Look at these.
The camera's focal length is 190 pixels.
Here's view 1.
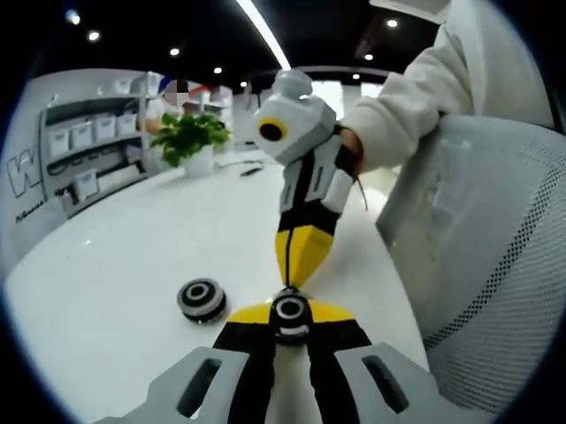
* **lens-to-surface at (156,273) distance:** 18cm.
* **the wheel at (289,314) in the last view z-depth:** 12cm.
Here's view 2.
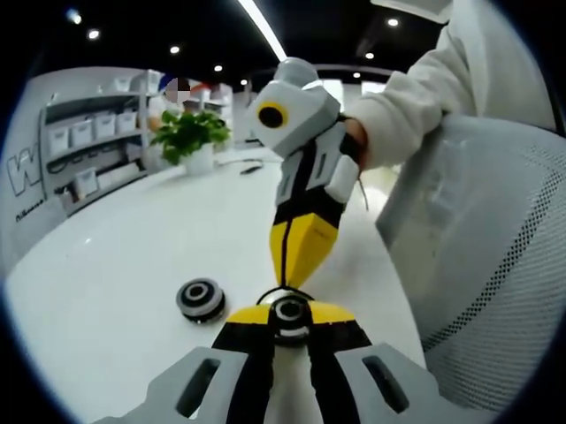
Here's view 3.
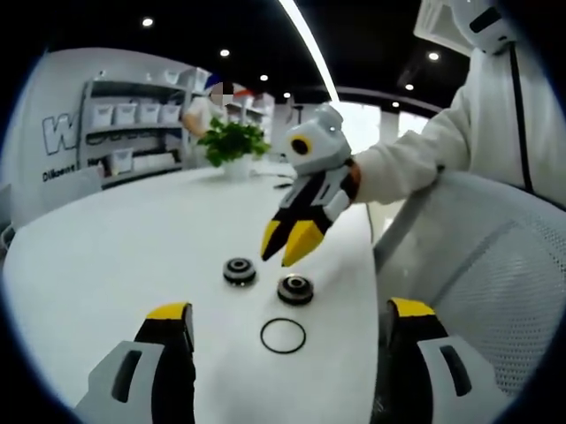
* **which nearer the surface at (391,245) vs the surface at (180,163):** The surface at (391,245).
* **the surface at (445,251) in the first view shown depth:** 16cm.
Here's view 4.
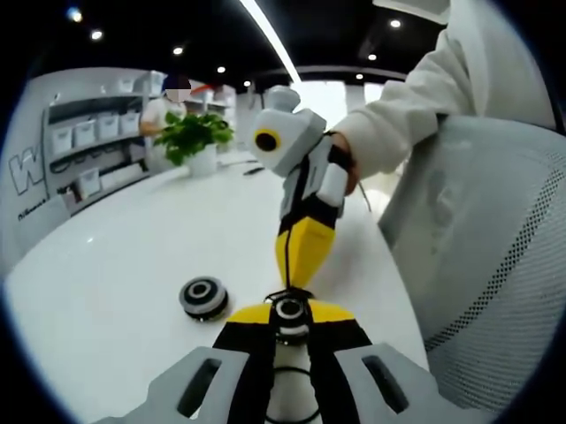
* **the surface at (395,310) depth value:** 13cm.
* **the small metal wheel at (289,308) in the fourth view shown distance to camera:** 12cm.
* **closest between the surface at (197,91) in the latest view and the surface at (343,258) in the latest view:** The surface at (343,258) in the latest view.
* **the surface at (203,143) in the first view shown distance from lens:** 68cm.
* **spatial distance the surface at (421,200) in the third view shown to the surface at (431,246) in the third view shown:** 10cm.
